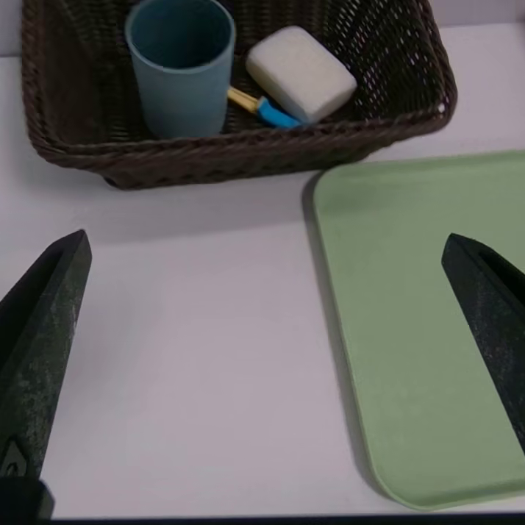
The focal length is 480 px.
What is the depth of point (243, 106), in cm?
42.9
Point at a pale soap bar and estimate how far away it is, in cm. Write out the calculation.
Location: (294, 68)
Endpoints: (265, 39), (336, 109)
Size in pixels = √((336 − 265)² + (109 − 39)²) = 100 px
Real size ≈ 9.1 cm
Distance from the camera = focal length × real size ÷ size in pixels = 480 × 9.1 ÷ 100 = 43.7 cm
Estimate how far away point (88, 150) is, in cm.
30.9
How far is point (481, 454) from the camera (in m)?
0.331
